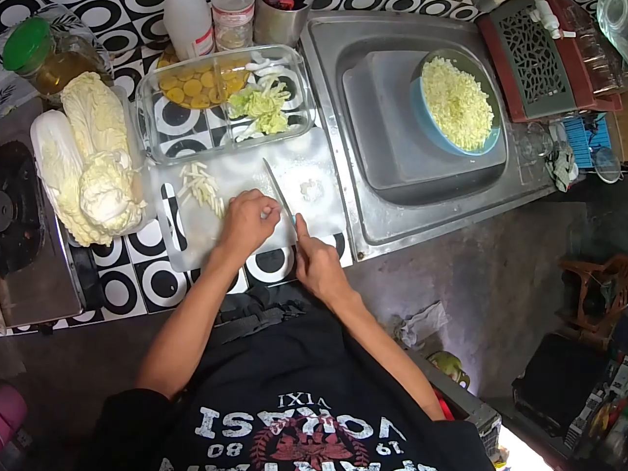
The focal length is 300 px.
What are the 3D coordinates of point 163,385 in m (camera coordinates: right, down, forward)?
(-0.179, 0.188, 0.304)

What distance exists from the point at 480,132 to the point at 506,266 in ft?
5.101

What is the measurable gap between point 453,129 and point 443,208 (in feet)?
0.601

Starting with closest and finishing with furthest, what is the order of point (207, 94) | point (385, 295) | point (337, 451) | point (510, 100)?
point (337, 451), point (207, 94), point (510, 100), point (385, 295)

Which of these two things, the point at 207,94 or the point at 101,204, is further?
the point at 207,94

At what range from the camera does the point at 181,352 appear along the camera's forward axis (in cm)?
33.3

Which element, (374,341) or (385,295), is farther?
(385,295)

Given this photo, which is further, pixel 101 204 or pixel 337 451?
pixel 101 204

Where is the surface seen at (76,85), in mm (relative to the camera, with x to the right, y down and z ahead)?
(-327, -217, 286)

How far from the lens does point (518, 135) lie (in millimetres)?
645

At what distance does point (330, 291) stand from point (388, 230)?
0.653 ft

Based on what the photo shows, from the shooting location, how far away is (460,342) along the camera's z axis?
66.49 inches

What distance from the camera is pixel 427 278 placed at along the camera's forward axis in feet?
4.949

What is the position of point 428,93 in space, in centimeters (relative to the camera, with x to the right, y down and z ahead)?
(21.2, -24.7, 46.6)

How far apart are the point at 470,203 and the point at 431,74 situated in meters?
0.297

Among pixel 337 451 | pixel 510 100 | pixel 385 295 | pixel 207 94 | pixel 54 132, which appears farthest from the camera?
pixel 385 295

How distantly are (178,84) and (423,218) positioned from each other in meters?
0.540

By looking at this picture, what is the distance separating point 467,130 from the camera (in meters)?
0.491

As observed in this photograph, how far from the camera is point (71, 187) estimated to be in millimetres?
298

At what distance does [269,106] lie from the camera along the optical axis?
1.545ft

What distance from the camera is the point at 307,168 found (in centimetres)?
53.0

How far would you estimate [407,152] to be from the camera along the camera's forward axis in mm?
535

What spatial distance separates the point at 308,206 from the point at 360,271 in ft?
3.318
